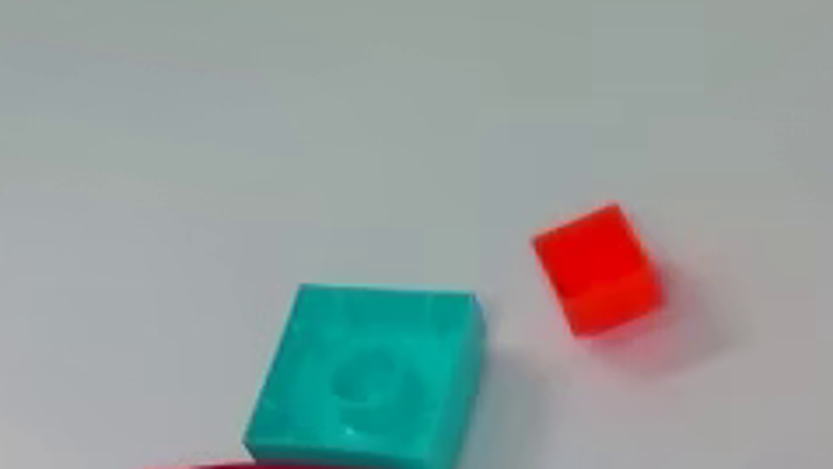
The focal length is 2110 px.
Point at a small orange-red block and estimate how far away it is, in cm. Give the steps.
Pixel: (593, 260)
Edge pixels: (578, 221), (625, 323)
Size in pixels = √((625 - 578)² + (323 - 221)²) = 112 px
Actual size ≈ 1.7 cm
Depth = focal length · actual size / size in pixels = 2110 · 1.7 / 112 = 32.0 cm
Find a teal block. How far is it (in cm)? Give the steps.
Pixel: (376, 369)
Edge pixels: (276, 358), (471, 400)
Size in pixels = √((471 - 276)² + (400 - 358)²) = 199 px
Actual size ≈ 3.3 cm
Depth = focal length · actual size / size in pixels = 2110 · 3.3 / 199 = 35.0 cm
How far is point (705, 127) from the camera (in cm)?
36.1
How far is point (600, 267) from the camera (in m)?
0.333
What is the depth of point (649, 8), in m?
0.385
